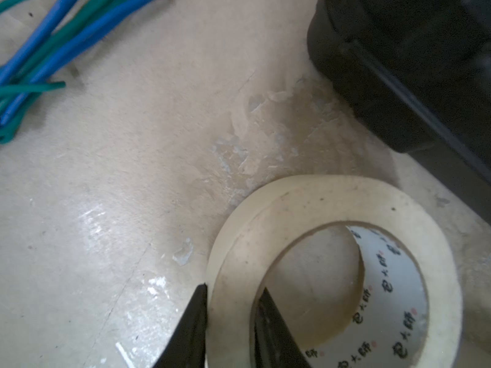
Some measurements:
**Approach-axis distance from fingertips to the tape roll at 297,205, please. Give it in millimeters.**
7

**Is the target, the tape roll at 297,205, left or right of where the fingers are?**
right

